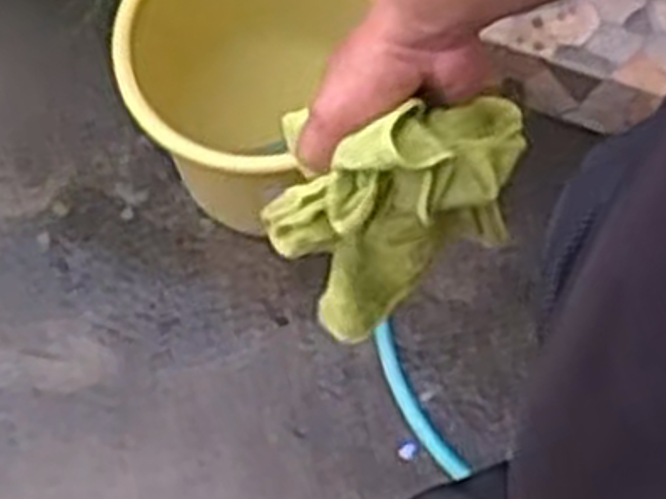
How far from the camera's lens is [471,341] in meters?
1.57

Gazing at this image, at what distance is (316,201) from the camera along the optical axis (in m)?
0.77

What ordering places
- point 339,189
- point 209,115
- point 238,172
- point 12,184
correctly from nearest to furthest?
point 339,189 < point 238,172 < point 209,115 < point 12,184

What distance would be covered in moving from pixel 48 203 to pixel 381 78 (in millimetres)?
1062

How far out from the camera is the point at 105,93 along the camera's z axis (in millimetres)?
1753

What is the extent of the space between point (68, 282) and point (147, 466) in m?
0.26

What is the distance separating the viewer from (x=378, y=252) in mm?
832

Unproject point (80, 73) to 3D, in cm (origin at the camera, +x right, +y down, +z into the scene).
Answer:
(-33.8, -23.6, 176.2)

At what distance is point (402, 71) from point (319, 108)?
51 millimetres

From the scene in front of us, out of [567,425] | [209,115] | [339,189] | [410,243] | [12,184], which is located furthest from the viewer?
[12,184]

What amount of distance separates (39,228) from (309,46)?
42.0cm

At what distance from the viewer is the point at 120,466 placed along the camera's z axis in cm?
154.2

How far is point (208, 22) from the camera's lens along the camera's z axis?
1.52 meters

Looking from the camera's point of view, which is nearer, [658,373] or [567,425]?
[658,373]

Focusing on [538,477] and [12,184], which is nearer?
[538,477]

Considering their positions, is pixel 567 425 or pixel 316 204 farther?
pixel 316 204

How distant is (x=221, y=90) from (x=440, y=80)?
0.85 metres

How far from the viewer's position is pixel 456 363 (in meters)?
1.56

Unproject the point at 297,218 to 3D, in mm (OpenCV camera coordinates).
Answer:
(-21, -19, 797)

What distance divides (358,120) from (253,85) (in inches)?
33.27

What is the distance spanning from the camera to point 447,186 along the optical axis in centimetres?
74.7

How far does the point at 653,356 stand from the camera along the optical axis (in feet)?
1.18

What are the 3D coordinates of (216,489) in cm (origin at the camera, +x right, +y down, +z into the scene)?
(-13.4, 27.7, 153.3)
